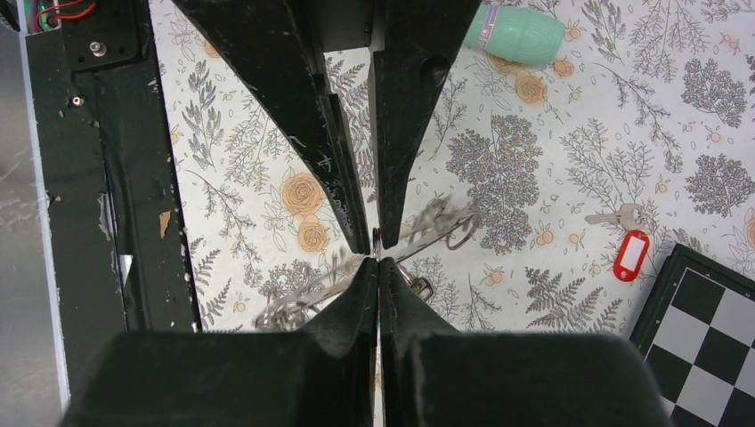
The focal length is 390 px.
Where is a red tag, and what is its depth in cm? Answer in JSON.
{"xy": [628, 264], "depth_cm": 34.4}
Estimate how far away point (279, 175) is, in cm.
36.2
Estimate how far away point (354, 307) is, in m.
0.094
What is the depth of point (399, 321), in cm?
8.4
